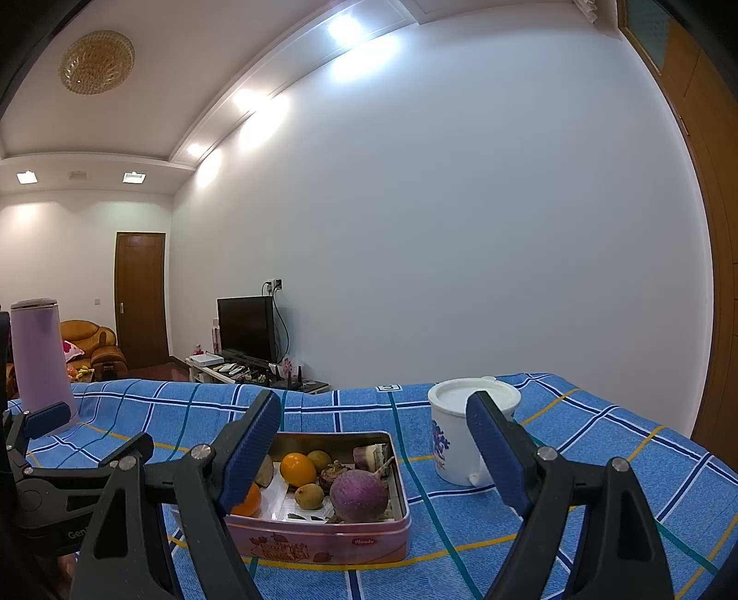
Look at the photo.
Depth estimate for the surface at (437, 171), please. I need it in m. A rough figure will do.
1.19
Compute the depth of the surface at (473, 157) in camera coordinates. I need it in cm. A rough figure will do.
108
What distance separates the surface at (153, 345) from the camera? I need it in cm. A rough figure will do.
343
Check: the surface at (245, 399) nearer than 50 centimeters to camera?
yes
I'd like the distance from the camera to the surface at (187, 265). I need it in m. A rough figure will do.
3.01
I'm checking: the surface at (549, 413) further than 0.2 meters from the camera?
yes
